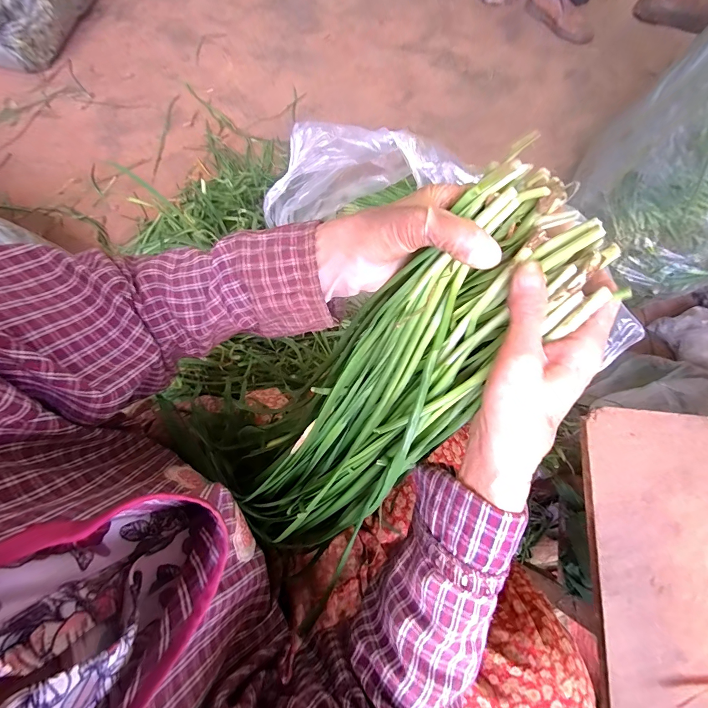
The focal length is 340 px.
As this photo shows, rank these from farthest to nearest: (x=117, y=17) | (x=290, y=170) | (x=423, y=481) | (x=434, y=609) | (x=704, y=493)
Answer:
(x=117, y=17) → (x=290, y=170) → (x=704, y=493) → (x=423, y=481) → (x=434, y=609)

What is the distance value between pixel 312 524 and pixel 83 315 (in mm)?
255

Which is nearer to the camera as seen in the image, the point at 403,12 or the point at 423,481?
the point at 423,481

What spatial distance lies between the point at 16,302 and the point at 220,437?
233mm

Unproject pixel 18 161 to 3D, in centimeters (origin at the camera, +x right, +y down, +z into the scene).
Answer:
(-96.6, -55.4, 99.1)

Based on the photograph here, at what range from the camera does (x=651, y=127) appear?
28.17 inches

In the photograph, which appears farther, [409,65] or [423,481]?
[409,65]

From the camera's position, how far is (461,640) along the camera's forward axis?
0.688 feet

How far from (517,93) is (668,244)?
79.7 cm

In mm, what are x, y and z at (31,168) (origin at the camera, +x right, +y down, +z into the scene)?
(-917, -529, 980)

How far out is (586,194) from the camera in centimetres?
85.8

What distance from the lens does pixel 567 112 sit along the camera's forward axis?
1.14 metres

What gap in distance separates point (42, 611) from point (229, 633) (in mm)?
144

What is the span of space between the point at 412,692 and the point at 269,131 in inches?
50.49

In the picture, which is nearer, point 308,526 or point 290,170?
point 308,526

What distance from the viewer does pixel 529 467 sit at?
0.20 metres

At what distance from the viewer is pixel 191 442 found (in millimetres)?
380

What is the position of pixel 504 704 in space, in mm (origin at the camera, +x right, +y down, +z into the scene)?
(133, 309, 304)

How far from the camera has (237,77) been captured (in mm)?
1096

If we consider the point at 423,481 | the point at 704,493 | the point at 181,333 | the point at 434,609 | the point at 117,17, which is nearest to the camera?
the point at 434,609

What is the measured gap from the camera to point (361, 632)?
0.25 m

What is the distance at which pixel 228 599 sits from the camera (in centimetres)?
23.6

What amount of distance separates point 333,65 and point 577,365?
1392 millimetres
